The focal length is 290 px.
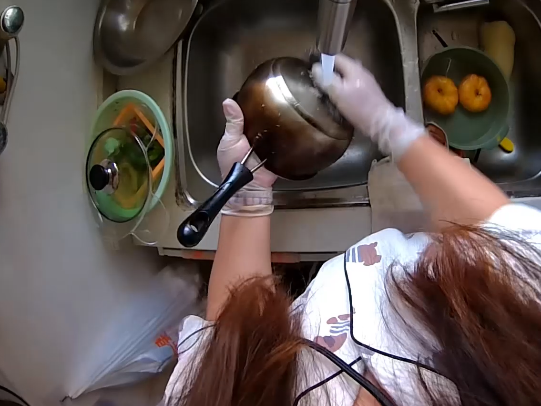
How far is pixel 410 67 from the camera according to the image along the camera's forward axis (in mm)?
411

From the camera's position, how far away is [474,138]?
0.477 meters

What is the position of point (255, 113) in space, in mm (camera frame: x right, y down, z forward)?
(-20, -104, 335)

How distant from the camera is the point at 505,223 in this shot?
0.217m

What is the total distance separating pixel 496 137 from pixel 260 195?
479 mm

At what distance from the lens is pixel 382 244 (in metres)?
0.313

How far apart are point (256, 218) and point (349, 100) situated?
0.184m

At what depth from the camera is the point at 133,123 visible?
486mm

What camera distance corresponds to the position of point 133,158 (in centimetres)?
51.2

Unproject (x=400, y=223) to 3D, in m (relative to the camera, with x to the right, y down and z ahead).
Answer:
(0.203, 0.034, 0.429)

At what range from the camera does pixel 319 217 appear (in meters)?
0.480

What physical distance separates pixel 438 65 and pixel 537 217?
0.850 metres

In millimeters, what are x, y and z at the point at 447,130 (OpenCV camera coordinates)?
(364, -150, 517)

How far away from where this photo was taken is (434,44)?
1.642ft

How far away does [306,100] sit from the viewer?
0.334m

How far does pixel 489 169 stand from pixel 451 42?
305mm
